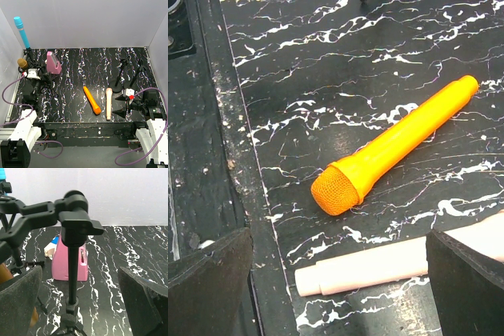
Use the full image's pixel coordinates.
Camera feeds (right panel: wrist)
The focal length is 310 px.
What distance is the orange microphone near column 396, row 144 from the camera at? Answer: It's roughly 32.0cm from the lens.
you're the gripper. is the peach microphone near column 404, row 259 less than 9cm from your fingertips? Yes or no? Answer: no
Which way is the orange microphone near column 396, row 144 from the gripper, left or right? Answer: Pretty sure it's right.
